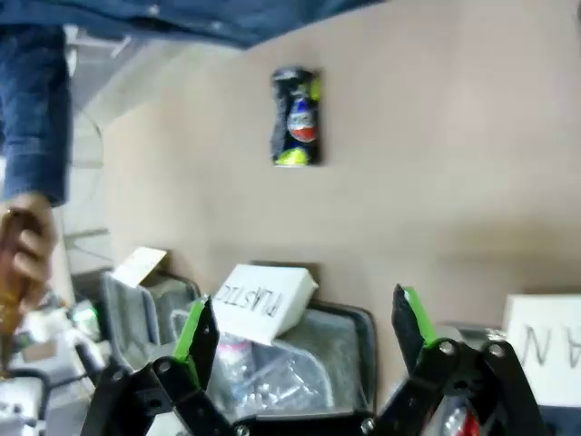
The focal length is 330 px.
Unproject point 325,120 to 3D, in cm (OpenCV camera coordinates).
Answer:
(3.9, -11.7, 36.2)

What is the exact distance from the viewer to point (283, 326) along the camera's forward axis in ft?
1.12

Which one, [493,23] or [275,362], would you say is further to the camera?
[275,362]

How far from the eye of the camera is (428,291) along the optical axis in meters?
0.32

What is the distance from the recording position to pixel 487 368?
83 mm

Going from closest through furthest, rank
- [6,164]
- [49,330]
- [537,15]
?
[537,15]
[6,164]
[49,330]

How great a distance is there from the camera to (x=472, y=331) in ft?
0.94

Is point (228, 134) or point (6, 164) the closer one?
point (6, 164)

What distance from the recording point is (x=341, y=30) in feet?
1.07

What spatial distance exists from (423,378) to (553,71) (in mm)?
288

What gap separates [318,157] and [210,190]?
0.700 ft

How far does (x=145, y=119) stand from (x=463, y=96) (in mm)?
598

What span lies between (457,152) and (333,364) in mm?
232

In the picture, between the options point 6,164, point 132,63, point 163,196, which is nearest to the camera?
point 6,164

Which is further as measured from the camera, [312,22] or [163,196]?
[163,196]

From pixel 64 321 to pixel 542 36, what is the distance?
6.873 feet

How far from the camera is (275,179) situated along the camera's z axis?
16.64 inches

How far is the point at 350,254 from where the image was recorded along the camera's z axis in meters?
0.37

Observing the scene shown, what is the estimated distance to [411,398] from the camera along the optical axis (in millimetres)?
78

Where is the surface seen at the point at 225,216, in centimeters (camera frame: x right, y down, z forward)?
(-9.9, -1.1, 49.7)

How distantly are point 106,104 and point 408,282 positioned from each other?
358.3 centimetres

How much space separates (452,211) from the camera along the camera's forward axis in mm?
290

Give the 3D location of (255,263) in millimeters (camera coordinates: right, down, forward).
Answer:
(-50, 58, 472)
